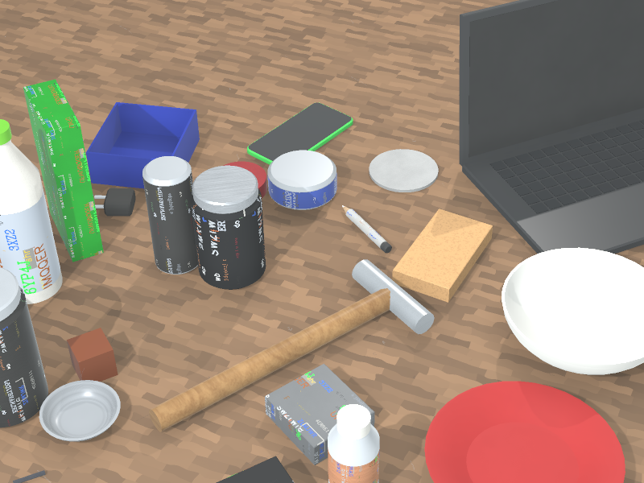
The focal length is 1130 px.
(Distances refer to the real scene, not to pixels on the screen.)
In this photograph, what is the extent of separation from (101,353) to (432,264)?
0.379 metres

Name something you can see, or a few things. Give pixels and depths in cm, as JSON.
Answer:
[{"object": "bowl", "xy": [80, 410], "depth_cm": 112.6}, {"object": "box", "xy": [443, 255], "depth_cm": 127.4}]

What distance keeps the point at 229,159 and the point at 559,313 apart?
1.577ft

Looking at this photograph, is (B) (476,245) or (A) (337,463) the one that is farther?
(B) (476,245)

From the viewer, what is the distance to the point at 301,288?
4.156 feet

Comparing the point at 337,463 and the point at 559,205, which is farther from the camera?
the point at 559,205

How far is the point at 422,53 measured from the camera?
1656mm

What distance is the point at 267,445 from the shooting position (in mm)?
1094

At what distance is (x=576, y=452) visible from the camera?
107.5 cm

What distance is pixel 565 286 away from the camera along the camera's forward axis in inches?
48.76

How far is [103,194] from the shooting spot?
1406 mm

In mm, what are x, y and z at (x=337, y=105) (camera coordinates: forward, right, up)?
(1554, 22, 188)

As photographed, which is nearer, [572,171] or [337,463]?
[337,463]

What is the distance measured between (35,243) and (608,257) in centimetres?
62.0

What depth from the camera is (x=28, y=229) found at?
46.96 inches

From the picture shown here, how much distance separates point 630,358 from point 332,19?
800 millimetres

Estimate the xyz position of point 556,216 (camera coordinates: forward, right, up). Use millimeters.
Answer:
(1340, 279, 30)

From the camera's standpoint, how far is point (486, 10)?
4.341 ft
